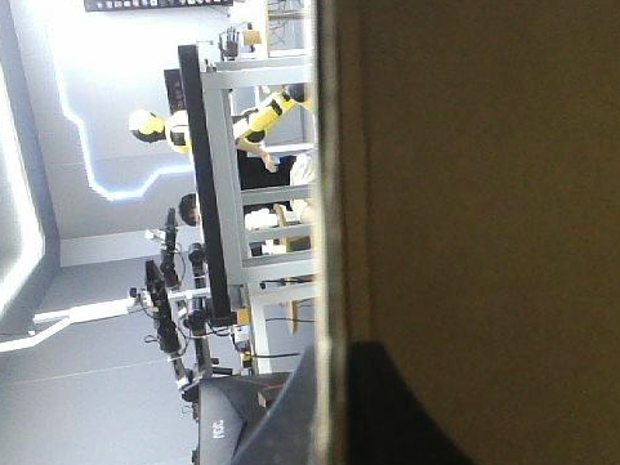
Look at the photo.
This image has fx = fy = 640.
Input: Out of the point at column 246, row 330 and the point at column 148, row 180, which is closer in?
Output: the point at column 246, row 330
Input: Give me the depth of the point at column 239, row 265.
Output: 1.91 m
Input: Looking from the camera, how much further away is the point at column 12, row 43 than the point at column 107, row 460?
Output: 1.24 m
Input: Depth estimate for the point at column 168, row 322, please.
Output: 1.98 m
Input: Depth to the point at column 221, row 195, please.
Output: 1.83 m
